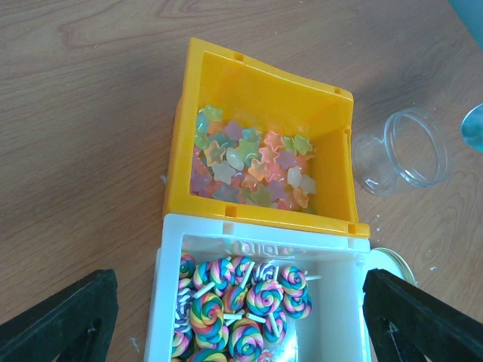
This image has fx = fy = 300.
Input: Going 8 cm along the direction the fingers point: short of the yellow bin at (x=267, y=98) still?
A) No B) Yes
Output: B)
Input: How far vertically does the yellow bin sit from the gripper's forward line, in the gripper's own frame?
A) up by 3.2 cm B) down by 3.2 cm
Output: A)
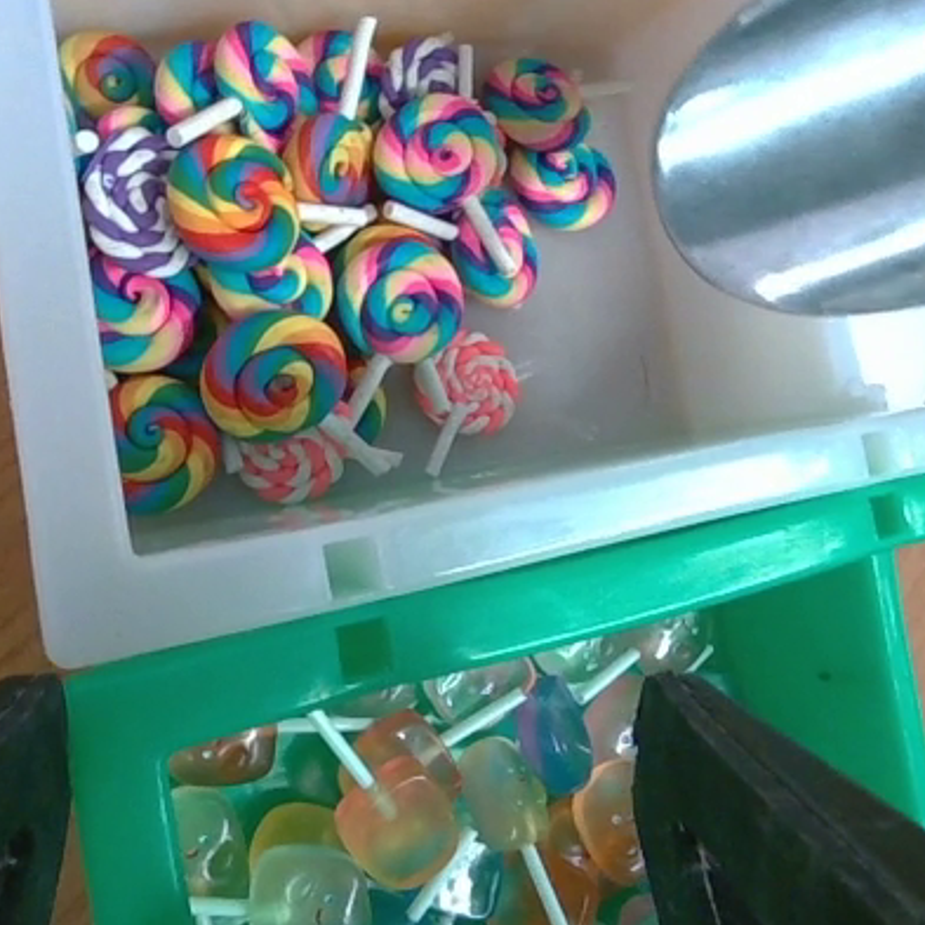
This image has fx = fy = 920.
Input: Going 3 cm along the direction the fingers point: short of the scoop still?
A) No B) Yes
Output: B)
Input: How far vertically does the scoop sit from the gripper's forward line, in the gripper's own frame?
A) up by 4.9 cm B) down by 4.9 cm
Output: A)
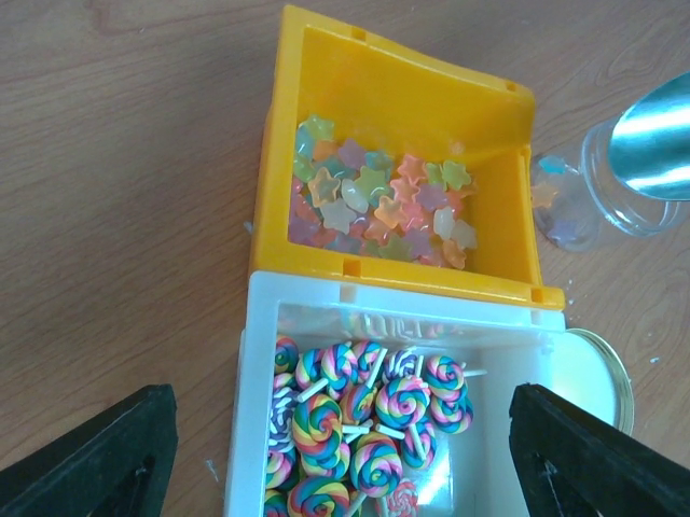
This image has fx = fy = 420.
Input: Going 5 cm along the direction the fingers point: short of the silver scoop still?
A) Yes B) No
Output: A)
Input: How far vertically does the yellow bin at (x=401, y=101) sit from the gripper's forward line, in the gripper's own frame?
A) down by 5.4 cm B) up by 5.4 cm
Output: B)
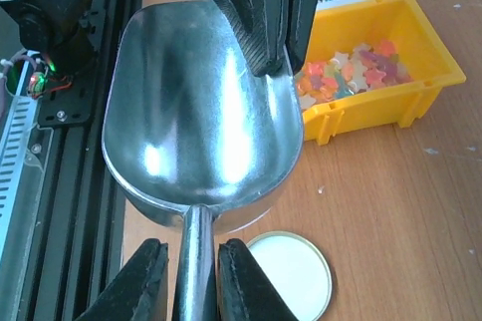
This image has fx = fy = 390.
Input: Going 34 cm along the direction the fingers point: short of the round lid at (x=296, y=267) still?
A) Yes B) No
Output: B)
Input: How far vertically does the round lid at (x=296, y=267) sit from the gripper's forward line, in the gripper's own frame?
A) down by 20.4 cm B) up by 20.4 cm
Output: A)
